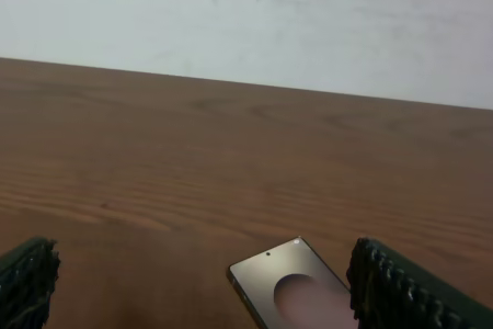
up-down alignment to the phone located at (293, 292), tool frame (cm): down 15.7
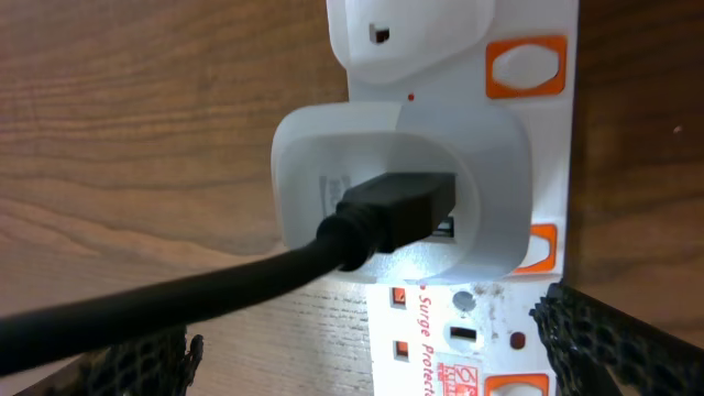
up-down alignment to the white adapter located at (343, 142), tool frame (cm): up 4.6
